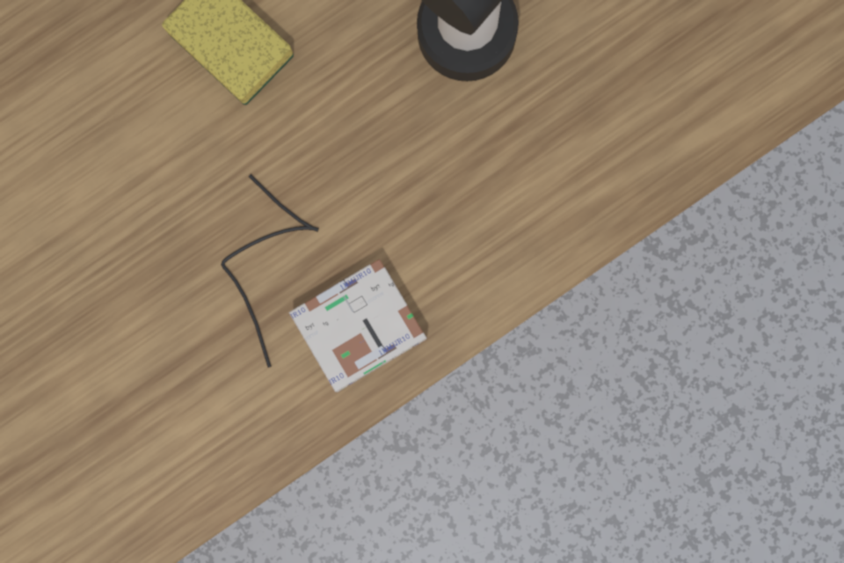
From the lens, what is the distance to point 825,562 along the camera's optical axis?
1653 millimetres

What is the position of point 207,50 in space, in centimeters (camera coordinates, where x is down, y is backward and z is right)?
(-18.7, -94.9, -17.4)

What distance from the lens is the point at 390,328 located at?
3.028ft

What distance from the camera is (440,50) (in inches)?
36.82

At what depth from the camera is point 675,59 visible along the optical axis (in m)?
0.967

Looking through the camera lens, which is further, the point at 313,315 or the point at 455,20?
the point at 313,315

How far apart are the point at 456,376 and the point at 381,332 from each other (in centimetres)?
77.3

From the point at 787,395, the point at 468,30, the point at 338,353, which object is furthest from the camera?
the point at 787,395

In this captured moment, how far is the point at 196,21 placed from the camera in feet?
3.121

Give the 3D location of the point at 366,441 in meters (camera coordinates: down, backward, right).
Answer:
(0.228, -1.679, -0.080)

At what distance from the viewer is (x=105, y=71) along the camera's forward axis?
97.4 cm

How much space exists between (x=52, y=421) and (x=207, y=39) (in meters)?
0.334

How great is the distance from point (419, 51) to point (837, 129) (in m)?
0.954

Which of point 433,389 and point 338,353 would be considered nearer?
point 338,353

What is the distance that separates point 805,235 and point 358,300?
3.220ft

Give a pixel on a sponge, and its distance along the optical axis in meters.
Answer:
(229, 44), 0.949 meters

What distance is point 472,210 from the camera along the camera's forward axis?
95.9 centimetres

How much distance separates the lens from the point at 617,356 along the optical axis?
1.684m
